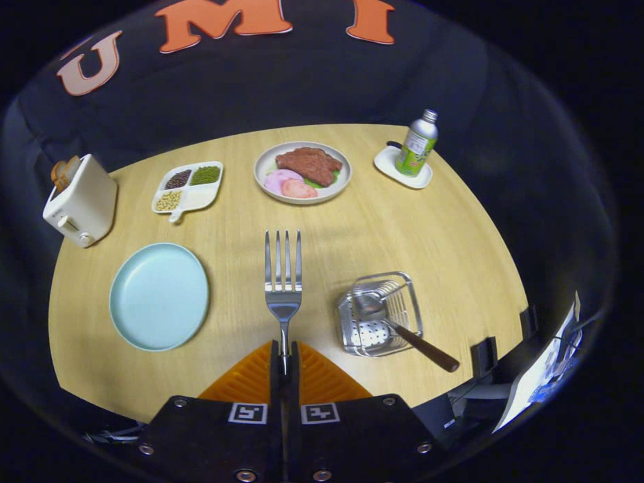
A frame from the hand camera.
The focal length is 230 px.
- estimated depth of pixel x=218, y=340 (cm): 28.2
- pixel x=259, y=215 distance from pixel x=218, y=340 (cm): 25.9
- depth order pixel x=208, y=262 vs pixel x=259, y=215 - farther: pixel x=259, y=215
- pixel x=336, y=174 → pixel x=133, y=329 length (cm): 52.1
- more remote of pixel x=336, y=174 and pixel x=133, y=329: pixel x=336, y=174
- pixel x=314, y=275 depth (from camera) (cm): 34.7
